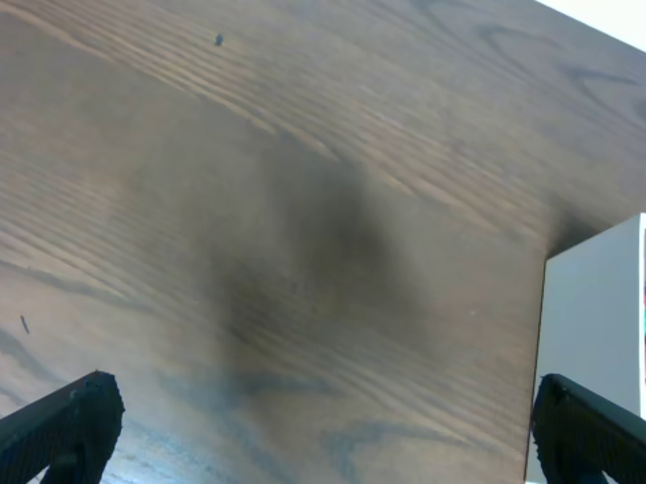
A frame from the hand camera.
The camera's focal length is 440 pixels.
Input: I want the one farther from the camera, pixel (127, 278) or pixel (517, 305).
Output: Pixel (517, 305).
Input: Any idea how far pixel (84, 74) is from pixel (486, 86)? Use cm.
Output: 38.8 centimeters.
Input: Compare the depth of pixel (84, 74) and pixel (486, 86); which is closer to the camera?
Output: Pixel (84, 74).
